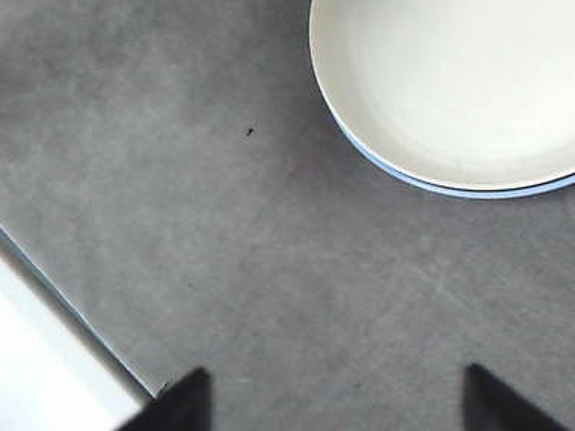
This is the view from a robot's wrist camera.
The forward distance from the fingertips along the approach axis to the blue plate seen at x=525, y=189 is 8.0 inches.
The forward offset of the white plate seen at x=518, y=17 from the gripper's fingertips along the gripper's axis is 10.9 inches.
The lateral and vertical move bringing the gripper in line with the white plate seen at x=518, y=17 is 3.9 inches right and 1.7 inches up.
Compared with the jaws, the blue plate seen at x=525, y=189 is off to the right.
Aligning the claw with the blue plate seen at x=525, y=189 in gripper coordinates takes 3.6 inches right and 1.1 inches down.
